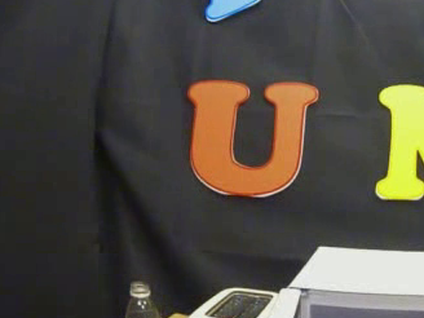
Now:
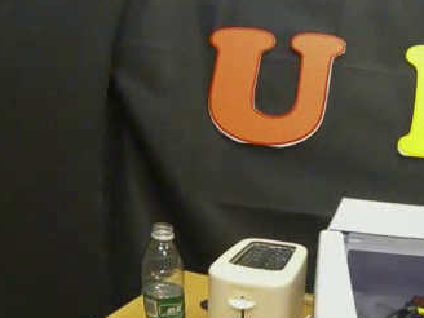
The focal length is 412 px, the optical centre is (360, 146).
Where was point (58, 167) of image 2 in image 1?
[53, 223]
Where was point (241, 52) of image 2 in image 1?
[217, 105]
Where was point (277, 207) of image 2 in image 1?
[262, 254]
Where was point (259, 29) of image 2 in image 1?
[233, 81]
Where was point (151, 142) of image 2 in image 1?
[139, 196]
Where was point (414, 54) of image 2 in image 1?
[387, 96]
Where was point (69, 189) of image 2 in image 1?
[65, 242]
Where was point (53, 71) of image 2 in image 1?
[40, 133]
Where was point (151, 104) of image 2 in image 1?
[136, 158]
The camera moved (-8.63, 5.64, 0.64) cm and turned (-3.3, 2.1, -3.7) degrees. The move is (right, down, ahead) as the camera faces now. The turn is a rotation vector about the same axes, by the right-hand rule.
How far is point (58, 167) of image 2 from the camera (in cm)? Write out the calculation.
In image 1: (53, 223)
Lens distortion: too large to triangulate
Depth: about 68.6 cm
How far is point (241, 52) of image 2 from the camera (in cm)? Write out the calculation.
In image 1: (217, 105)
Lens distortion: too large to triangulate
Depth: about 88.9 cm
